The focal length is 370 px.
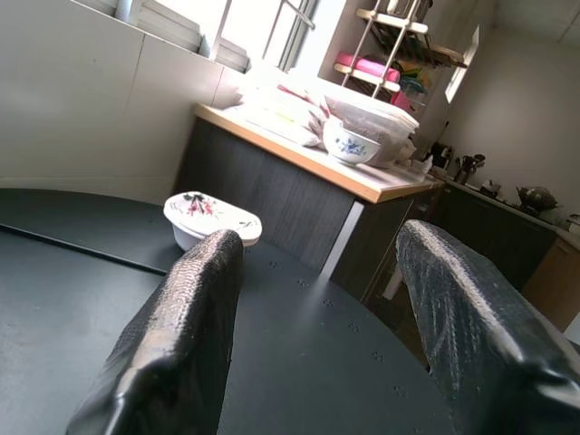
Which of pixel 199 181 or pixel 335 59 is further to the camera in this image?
pixel 335 59

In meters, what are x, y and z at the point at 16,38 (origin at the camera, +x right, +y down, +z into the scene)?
(-0.329, -0.211, 0.438)

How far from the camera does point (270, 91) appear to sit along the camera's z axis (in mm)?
806

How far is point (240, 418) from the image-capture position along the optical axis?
29.6 centimetres

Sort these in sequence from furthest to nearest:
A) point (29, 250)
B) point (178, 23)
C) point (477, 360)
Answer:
point (178, 23)
point (29, 250)
point (477, 360)

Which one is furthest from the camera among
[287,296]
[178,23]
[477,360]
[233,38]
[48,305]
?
[233,38]

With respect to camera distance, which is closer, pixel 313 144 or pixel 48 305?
pixel 48 305

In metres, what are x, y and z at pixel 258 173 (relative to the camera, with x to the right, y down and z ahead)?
(-0.062, -0.079, 0.710)

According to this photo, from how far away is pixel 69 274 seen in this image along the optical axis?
381mm

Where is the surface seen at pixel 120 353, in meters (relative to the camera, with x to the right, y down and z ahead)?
(-0.027, 0.022, 0.058)

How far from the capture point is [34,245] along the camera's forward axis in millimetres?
404

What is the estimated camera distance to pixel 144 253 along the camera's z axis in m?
0.471

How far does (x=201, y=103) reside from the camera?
77.3cm

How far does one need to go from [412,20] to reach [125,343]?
1.210 metres

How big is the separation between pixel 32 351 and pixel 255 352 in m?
0.192

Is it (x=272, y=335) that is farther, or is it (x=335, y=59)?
(x=335, y=59)

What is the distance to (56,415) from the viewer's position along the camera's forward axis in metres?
0.244

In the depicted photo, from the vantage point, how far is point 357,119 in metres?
0.872

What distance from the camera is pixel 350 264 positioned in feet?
2.352

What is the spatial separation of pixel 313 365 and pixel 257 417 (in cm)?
10.1

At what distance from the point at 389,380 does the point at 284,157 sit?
1.345 feet

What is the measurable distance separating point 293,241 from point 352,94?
405 mm

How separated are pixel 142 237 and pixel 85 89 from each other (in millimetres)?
241
